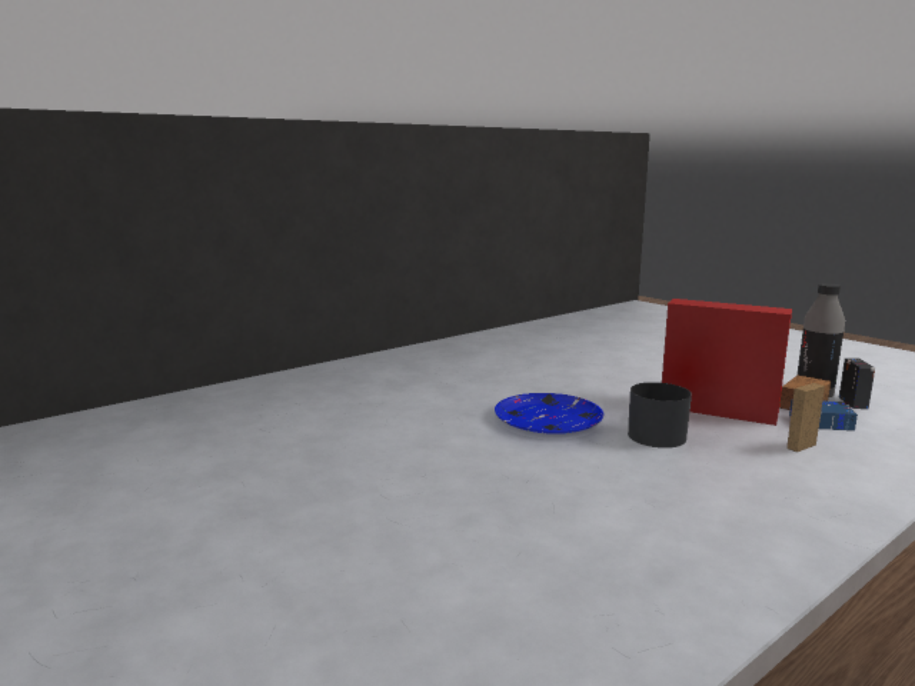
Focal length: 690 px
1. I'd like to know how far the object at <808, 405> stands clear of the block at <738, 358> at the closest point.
5.8 centimeters
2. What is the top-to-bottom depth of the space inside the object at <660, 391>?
5.7 centimeters
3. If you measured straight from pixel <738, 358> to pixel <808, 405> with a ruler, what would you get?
12.5 centimeters
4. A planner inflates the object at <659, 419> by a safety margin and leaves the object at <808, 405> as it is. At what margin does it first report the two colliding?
12.1 centimeters
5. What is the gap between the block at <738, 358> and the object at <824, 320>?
12.4 centimeters
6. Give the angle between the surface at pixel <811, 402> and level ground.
89°
